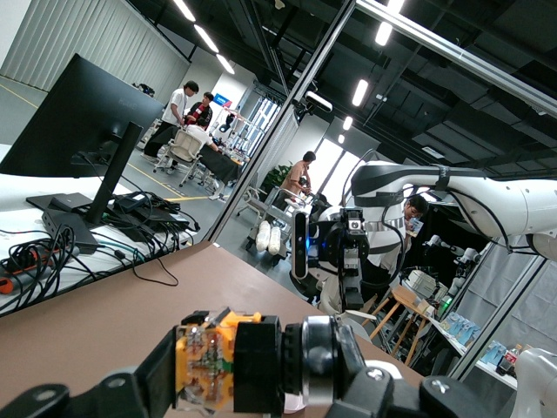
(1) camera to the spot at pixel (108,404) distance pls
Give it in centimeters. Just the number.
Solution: 9.9
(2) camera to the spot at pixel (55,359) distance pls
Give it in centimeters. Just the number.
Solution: 54.0
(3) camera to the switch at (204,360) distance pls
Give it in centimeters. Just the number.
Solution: 13.2
